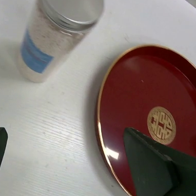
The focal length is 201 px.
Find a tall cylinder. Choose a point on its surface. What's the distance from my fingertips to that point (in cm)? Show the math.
Where the fingertips would meet: at (64, 132), depth ≈ 14.9 cm
Tall cylinder: at (56, 35), depth ≈ 18.1 cm
Ahead = object depth - fingertip depth = 18.1 - 14.9 = 3.2 cm
Right of the fingertips ≈ -0.8 cm
Down from the fingertips ≈ -8.4 cm
Distance = √(ahead² + right² + down²) = √(3.2² + (-0.8)² + (-8.4)²) = 9.0 cm
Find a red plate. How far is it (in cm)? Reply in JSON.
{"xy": [136, 86], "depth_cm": 36.7}
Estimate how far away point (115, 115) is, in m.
0.335
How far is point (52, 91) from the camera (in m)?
0.303
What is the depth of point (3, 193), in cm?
24.9
